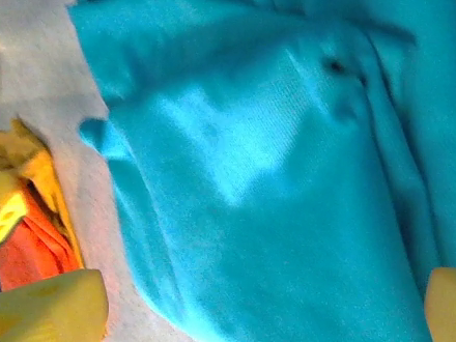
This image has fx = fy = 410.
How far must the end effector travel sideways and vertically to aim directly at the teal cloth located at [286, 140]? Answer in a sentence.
It needs 0.8cm right and 0.7cm up.
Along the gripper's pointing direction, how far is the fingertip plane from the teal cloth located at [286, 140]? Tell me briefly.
About 6.3cm, forward only.
